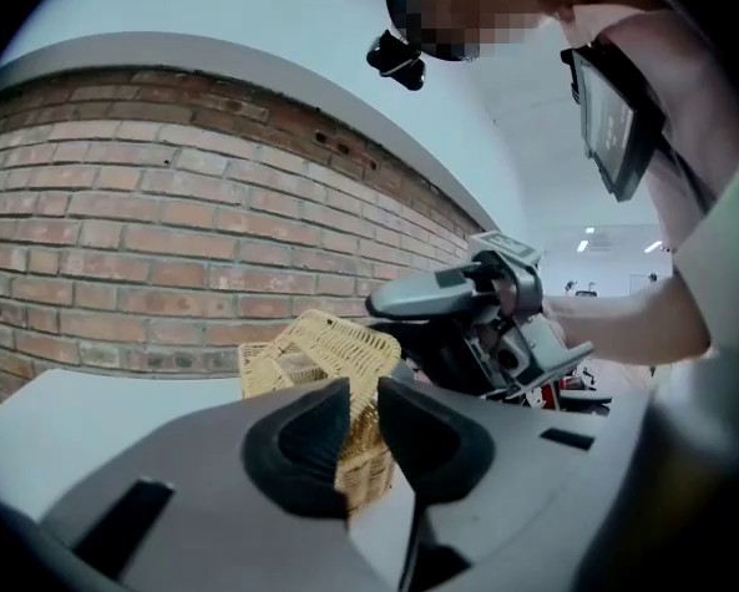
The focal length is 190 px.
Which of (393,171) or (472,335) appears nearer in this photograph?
(472,335)

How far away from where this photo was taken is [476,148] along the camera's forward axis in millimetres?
758

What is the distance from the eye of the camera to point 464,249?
95.9 cm

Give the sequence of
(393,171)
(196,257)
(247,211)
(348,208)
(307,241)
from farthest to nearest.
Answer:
(393,171), (348,208), (307,241), (247,211), (196,257)

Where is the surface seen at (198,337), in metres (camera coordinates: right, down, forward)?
(-0.329, 0.084, 0.284)

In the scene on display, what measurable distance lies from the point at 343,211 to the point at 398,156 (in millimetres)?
298

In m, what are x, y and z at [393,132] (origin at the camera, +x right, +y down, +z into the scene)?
(0.071, -0.458, 0.424)

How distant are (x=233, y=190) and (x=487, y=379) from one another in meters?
0.501

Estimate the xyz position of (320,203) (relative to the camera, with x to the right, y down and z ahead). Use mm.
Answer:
(-121, -231, 430)

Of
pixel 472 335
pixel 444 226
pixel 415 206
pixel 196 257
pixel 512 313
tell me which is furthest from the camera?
pixel 444 226

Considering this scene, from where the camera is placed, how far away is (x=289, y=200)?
0.379 meters

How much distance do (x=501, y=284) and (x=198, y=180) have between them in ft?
1.657

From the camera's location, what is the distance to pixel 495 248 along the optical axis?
0.483 feet

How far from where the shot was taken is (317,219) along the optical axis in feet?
1.399

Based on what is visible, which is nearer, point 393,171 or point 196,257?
point 196,257

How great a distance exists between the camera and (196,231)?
266 millimetres

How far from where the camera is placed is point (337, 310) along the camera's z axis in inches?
19.06

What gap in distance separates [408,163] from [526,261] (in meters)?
0.617

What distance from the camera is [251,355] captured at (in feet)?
0.914

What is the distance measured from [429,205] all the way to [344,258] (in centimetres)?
48.8

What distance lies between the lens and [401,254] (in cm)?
62.9

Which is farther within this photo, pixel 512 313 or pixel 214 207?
pixel 214 207

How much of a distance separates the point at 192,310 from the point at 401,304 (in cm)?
38.7
